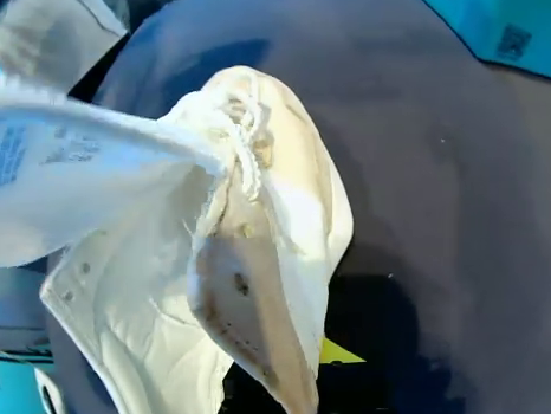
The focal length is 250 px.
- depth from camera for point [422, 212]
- 0.143m.
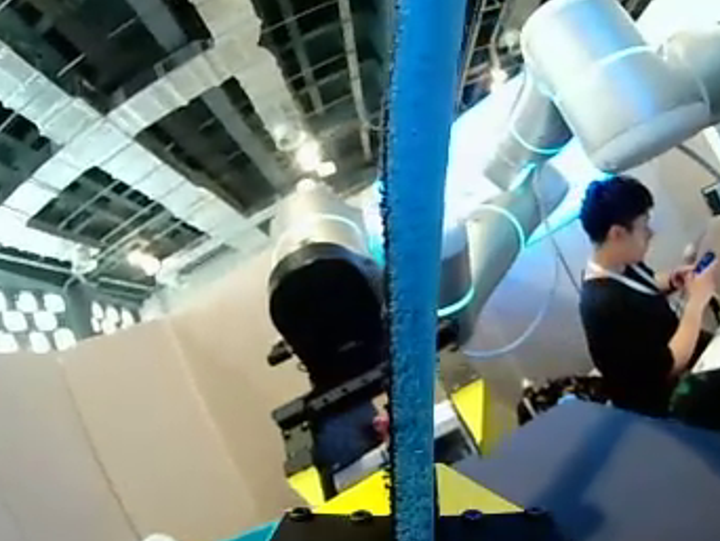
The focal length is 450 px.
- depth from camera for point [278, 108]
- 6.848m.
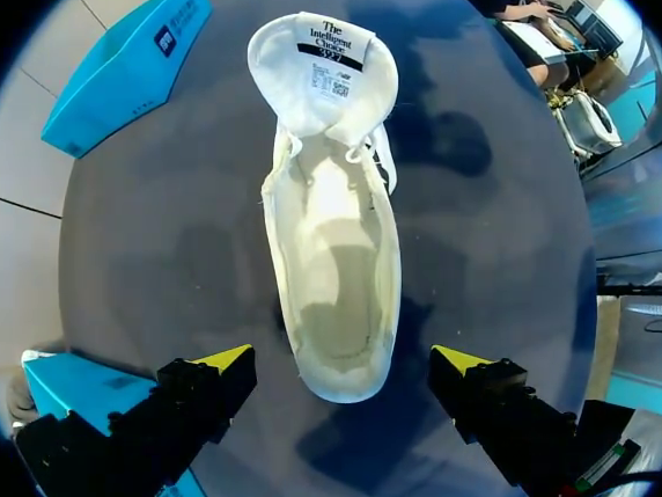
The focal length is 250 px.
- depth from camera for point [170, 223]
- 0.245m.
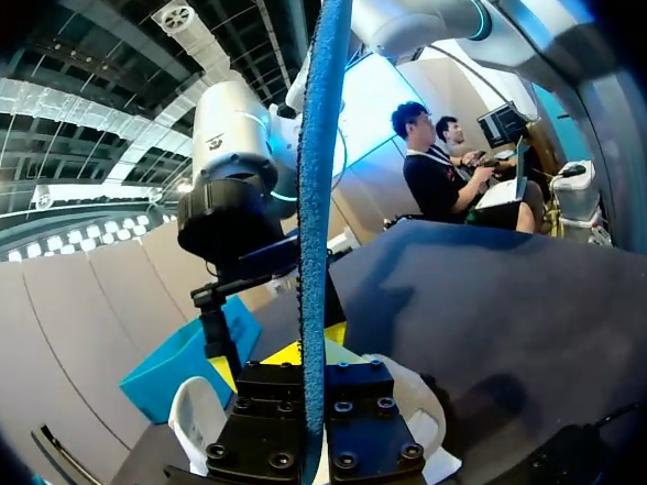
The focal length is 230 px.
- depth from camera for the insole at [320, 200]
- 0.054m.
